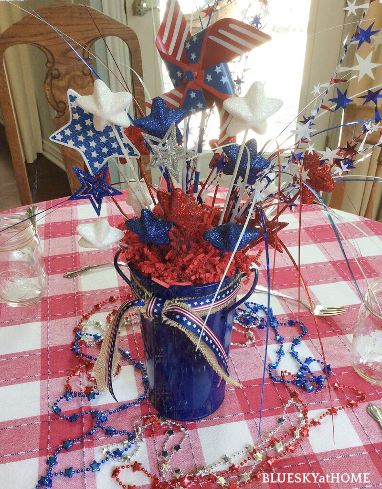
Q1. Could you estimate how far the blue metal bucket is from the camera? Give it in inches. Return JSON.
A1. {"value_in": 41}

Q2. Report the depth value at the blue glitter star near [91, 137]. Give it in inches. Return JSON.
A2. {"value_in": 38}

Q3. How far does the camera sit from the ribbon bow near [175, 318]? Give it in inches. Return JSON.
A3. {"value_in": 38}

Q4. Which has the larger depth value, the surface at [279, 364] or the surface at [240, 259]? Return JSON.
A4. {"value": "surface at [279, 364]"}

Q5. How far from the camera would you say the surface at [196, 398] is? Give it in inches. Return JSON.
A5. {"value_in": 43}

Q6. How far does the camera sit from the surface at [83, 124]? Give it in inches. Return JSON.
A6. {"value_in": 38}

